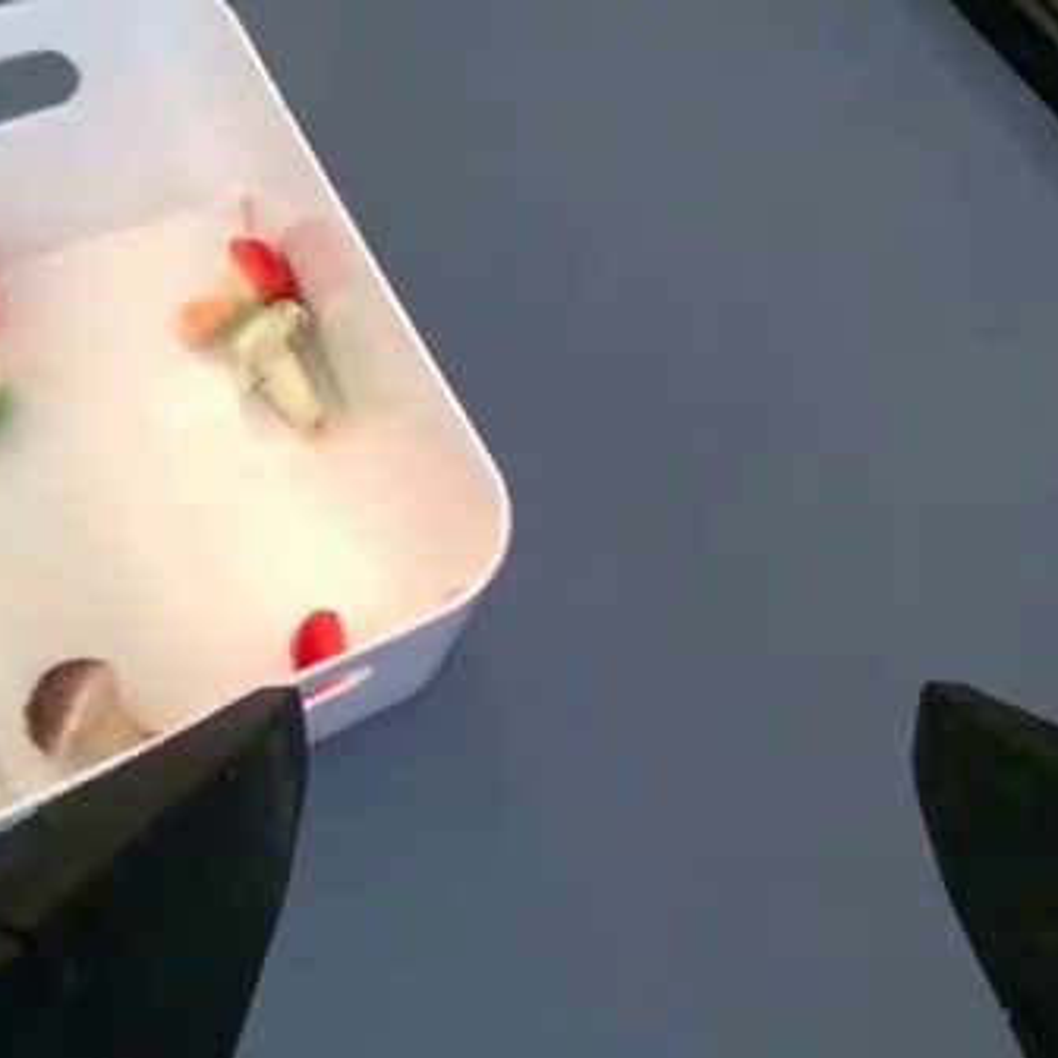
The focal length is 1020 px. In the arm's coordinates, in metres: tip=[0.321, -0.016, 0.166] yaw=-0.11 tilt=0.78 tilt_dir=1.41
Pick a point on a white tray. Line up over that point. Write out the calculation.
White tray: at (426, 414)
Spot straight below the gripper: (525, 906)
Error right in the picture ≈ -0.028 m
Error up in the picture ≈ 0.104 m
Picture right, in the arm's axes = (cos(yaw), sin(yaw)) = (cos(-0.11), sin(-0.11)) = (0.994, -0.110)
Picture up, in the arm's axes = (-sin(yaw), cos(yaw)) = (0.110, 0.994)
Move = error right × picture right + error up × picture up = -0.028 × (0.994, -0.110) + 0.104 × (0.110, 0.994) = (-0.016, 0.106) m
Target = tip + move = (0.321, -0.016) + (-0.016, 0.106) = (0.305, 0.090) m
Length of the move = √((-0.016)² + 0.106²) = 0.107 m
Lined up already (within 0.02 m)? 0.107 ≥ 0.02, so no
